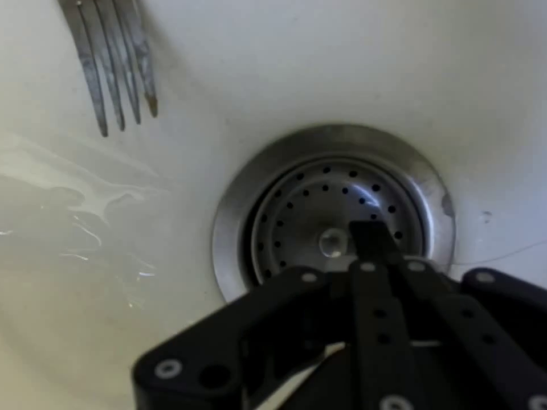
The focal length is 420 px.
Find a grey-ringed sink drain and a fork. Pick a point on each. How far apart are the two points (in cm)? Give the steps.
Grey-ringed sink drain: at (338, 174), depth ~ 18.3 cm
Fork: at (105, 21), depth ~ 14.4 cm
Gap across the image ~ 9.9 cm
Depth gap = 18.3 - 14.4 = 3.9 cm
Distance = sqrt(gap across the image**2 + depth gap**2) = sqrt(9.9**2 + 3.9**2) = 10.6 cm
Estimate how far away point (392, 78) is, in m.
0.170
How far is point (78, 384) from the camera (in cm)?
19.7
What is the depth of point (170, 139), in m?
0.171
